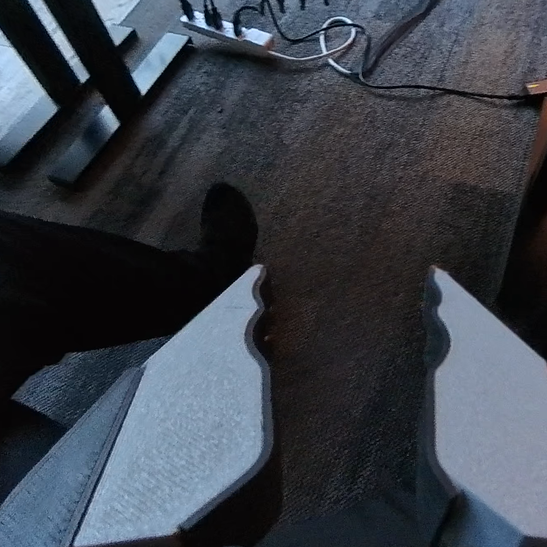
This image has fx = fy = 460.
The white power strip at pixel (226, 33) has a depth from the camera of 133 cm.
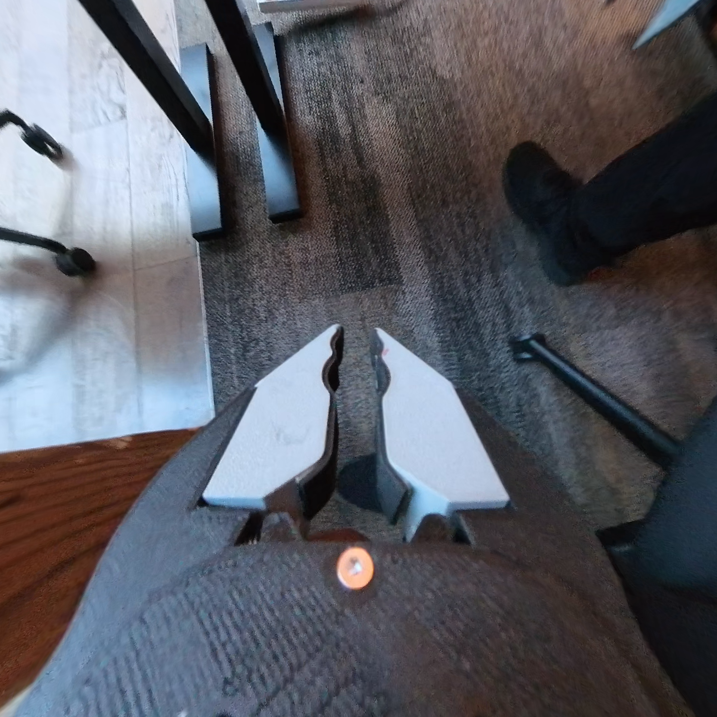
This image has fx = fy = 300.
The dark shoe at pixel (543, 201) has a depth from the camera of 60 cm.
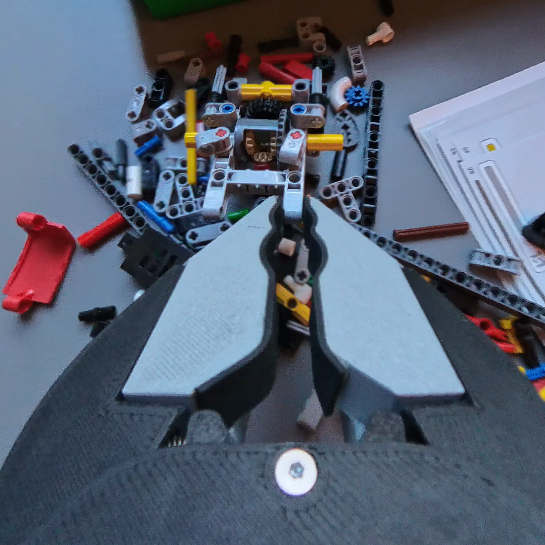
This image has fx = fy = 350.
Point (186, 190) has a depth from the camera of 18 cm.
